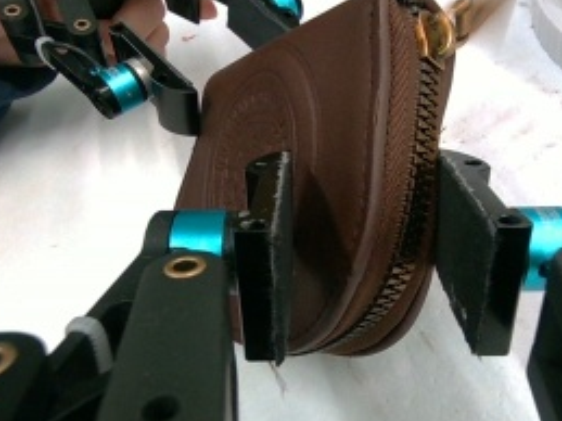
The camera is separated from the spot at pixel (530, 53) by 7.5 inches.
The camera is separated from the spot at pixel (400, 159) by 3.8 inches.
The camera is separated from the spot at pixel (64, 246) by 8.9 inches.
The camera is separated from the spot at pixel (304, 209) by 4.2 inches.
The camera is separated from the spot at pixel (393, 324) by 4.0 inches.
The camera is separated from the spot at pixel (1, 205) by 10.7 inches.
